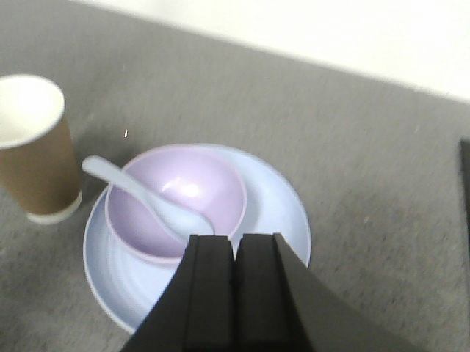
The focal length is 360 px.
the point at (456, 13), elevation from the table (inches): 5.1
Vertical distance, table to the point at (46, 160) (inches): 3.7
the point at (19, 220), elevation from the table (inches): 0.0
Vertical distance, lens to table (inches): 13.7
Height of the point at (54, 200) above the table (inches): 1.3
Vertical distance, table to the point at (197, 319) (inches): 10.6
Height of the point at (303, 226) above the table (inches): 1.1
